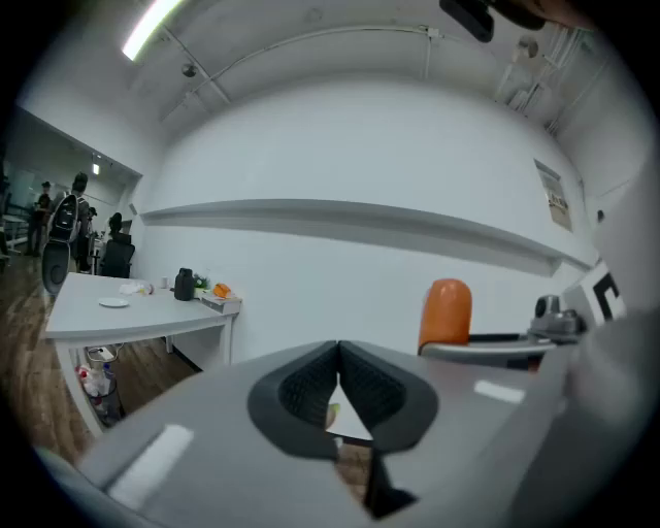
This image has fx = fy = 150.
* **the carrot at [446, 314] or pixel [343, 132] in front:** The carrot at [446, 314].
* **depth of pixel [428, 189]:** 65.3 centimetres.
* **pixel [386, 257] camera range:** 77.5 centimetres.
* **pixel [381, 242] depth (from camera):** 79.0 centimetres.
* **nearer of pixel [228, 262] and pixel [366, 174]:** Pixel [366, 174].
